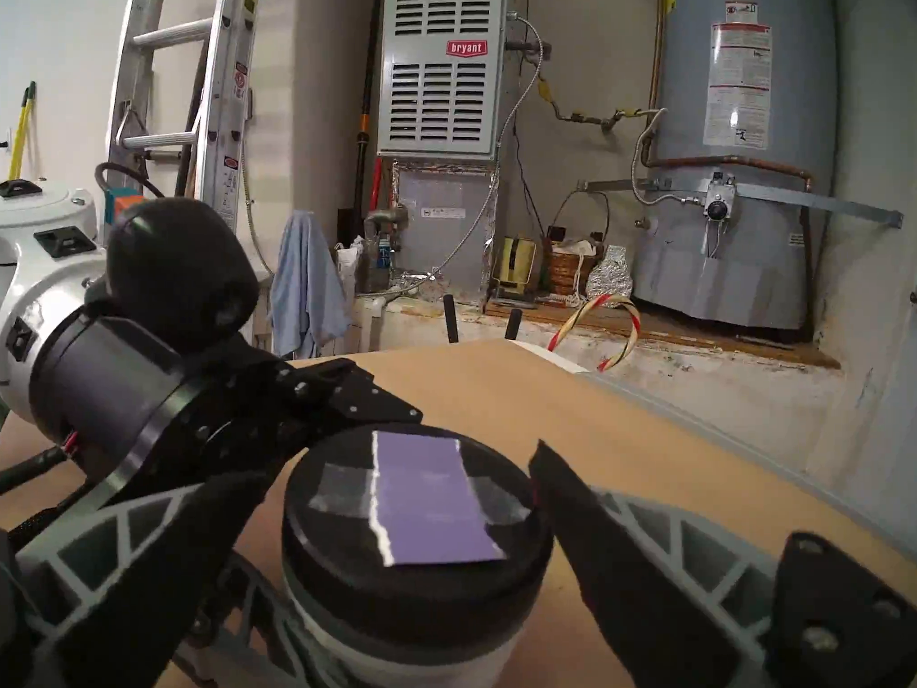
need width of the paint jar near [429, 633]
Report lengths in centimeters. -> 6.7 cm.
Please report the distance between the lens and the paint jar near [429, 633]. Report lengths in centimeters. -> 9.1 cm.
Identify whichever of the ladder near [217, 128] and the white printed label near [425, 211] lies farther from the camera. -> The white printed label.
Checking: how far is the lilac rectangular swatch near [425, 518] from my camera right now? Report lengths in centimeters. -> 10.7 cm.
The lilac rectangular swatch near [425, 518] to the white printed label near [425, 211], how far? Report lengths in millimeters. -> 1473 mm.
